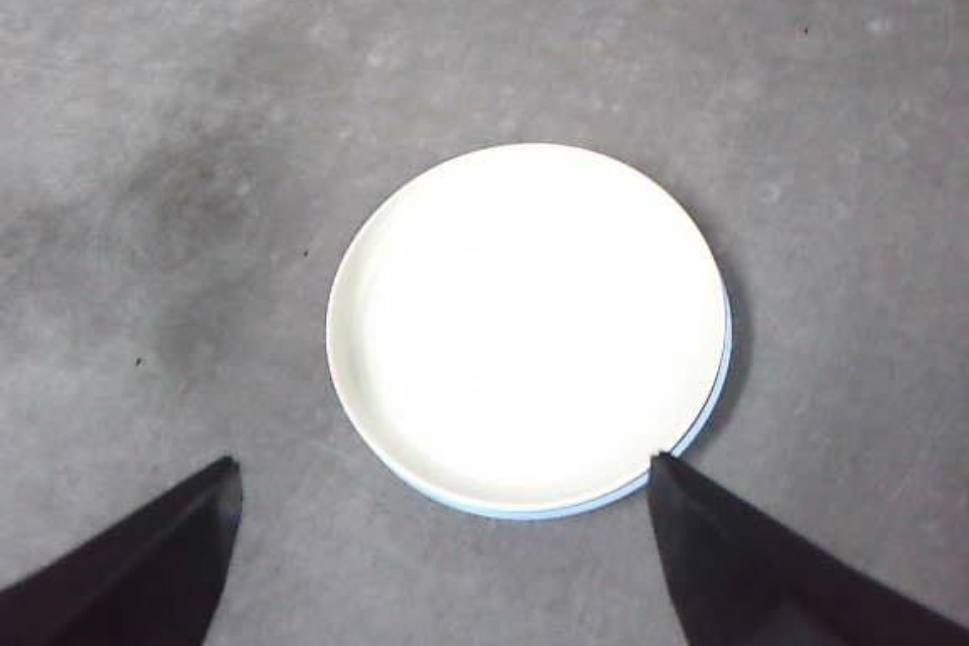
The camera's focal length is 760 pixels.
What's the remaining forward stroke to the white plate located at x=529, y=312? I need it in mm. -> 280 mm
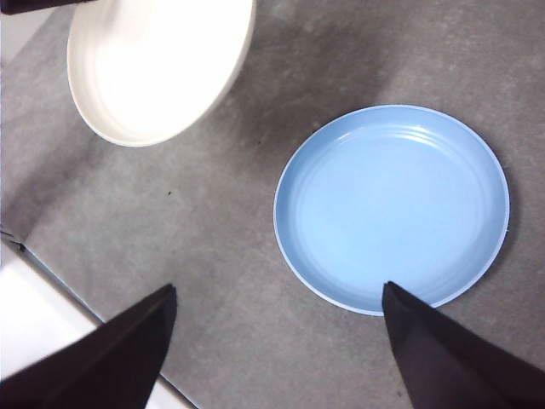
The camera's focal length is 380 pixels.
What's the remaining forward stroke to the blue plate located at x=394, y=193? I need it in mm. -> 232 mm
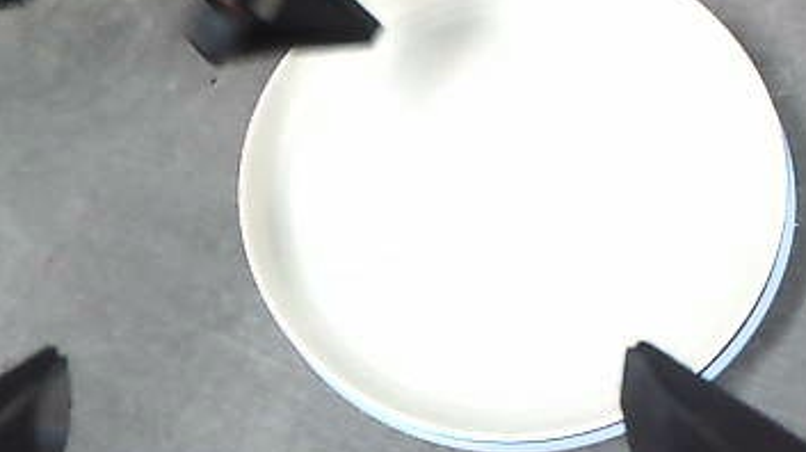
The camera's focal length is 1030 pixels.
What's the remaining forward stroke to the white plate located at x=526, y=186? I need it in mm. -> 269 mm
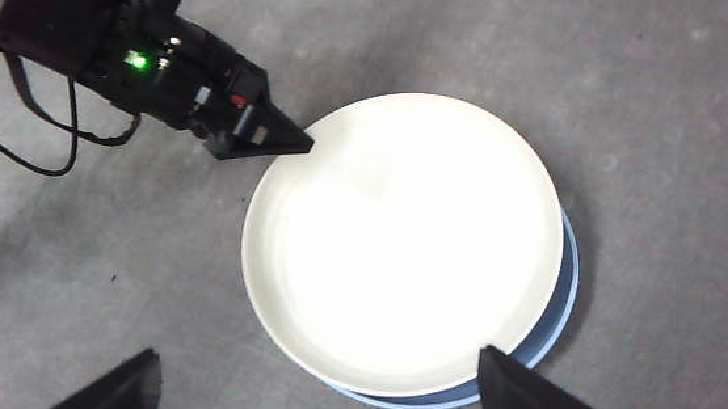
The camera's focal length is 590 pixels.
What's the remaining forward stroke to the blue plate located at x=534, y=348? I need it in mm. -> 188 mm
